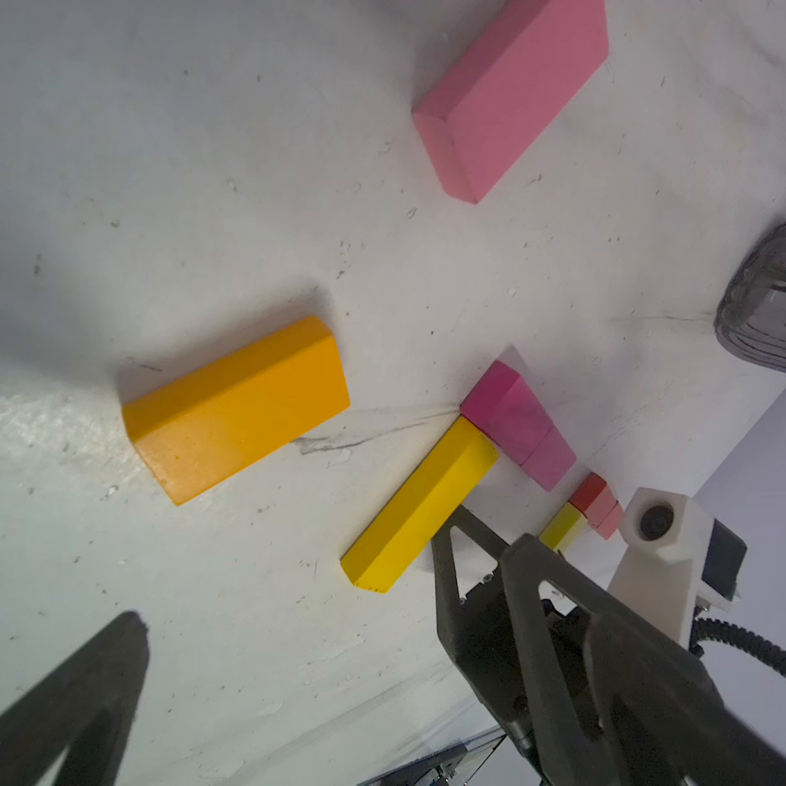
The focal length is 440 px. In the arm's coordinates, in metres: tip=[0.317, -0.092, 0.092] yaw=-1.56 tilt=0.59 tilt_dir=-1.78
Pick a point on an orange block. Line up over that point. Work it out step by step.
Orange block: pixel (236, 407)
Spot straight below the gripper: (265, 465)
Offset right in the image ≈ -0.005 m
Offset up in the image ≈ 0.024 m
Image right, in the arm's axes = (cos(yaw), sin(yaw)) = (cos(-1.56), sin(-1.56)) = (0.011, -1.000)
Image up, in the arm's axes = (-sin(yaw), cos(yaw)) = (1.000, 0.011)
Move = offset right * image right + offset up * image up = -0.005 * (0.011, -1.000) + 0.024 * (1.000, 0.011) = (0.024, 0.005) m
Goal = tip + move = (0.317, -0.092) + (0.024, 0.005) = (0.341, -0.087) m
Length of the move = sqrt(0.024^2 + 0.005^2) = 0.025 m
Lined up to begin with (within 0.02 m)? 0.025 >= 0.02, so no
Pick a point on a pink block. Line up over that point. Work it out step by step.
Pink block: pixel (507, 88)
Spot straight below the gripper: (265, 465)
Offset right in the image ≈ 0.081 m
Offset up in the image ≈ 0.092 m
Image right, in the arm's axes = (cos(yaw), sin(yaw)) = (cos(-1.56), sin(-1.56)) = (0.011, -1.000)
Image up, in the arm's axes = (-sin(yaw), cos(yaw)) = (1.000, 0.011)
Move = offset right * image right + offset up * image up = 0.081 * (0.011, -1.000) + 0.092 * (1.000, 0.011) = (0.093, -0.080) m
Goal = tip + move = (0.317, -0.092) + (0.093, -0.080) = (0.410, -0.172) m
Length of the move = sqrt(0.093^2 + (-0.080)^2) = 0.123 m
Lined up to begin with (within 0.02 m)? 0.123 >= 0.02, so no
